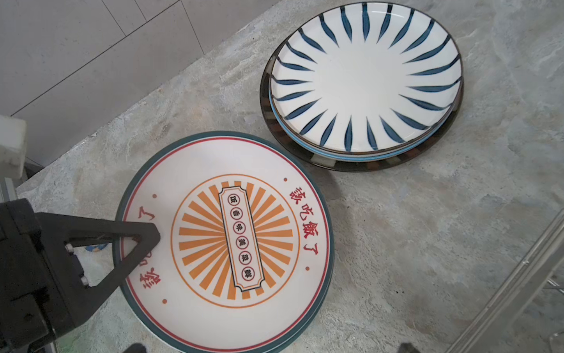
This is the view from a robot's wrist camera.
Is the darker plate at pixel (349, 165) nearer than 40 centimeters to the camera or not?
yes
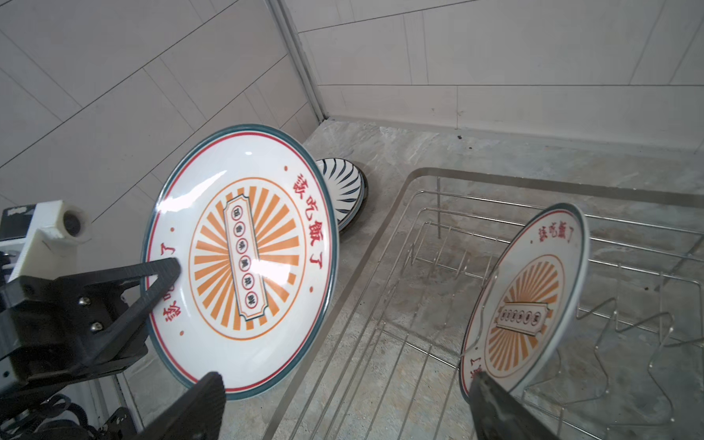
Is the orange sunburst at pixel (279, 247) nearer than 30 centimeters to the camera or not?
yes
